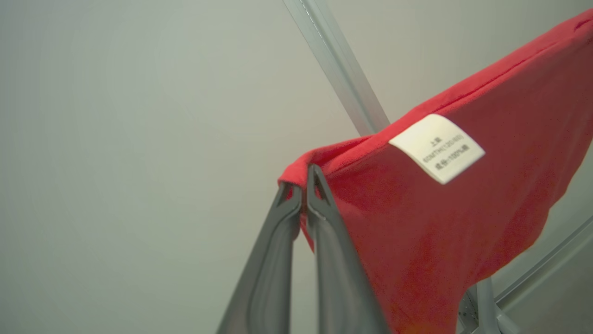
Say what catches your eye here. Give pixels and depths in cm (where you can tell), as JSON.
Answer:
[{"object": "wall", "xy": [116, 139], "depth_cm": 31.0}, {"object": "hanging garment", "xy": [440, 240]}, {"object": "slanted metal rail", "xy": [340, 70], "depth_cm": 37.5}]

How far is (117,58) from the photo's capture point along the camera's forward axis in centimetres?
29.9

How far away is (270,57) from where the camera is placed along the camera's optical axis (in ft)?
1.156

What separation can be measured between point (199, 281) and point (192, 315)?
0.060 m

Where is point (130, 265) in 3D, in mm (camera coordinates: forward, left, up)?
(331, 247, -158)

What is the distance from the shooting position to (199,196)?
35.0cm

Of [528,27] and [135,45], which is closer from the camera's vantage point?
[135,45]

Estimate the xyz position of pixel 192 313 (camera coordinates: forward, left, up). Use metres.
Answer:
(0.365, 0.168, -0.252)

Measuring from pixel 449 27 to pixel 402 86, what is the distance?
0.148 m

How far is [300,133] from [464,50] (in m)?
0.355

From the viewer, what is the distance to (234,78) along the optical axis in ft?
1.125

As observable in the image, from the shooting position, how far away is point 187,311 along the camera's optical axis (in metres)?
0.362

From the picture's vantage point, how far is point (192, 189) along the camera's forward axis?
34.6 centimetres

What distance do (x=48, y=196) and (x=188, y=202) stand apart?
0.598ft

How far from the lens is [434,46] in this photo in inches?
15.90

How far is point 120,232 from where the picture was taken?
0.323 m

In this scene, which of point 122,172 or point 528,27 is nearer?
point 122,172
